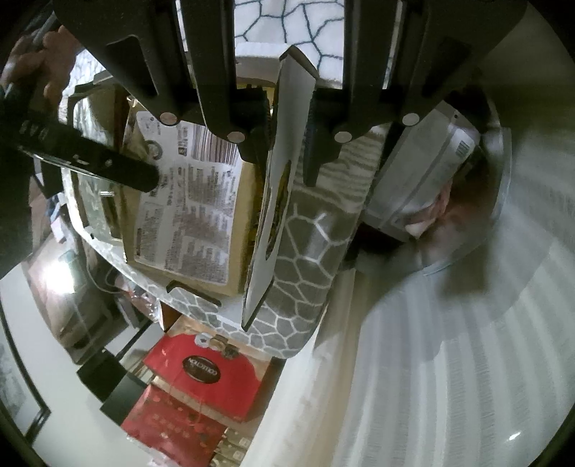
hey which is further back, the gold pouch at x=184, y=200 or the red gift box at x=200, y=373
red gift box
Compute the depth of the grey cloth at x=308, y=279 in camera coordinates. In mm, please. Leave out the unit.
205
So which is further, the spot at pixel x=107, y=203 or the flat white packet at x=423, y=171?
flat white packet at x=423, y=171
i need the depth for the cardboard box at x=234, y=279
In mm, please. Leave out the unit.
169
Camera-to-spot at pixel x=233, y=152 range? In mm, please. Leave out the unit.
128
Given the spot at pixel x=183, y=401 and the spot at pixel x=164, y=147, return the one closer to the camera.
spot at pixel x=164, y=147
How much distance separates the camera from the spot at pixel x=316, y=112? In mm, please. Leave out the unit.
74
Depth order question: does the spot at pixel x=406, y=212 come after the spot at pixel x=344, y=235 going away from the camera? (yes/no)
Yes
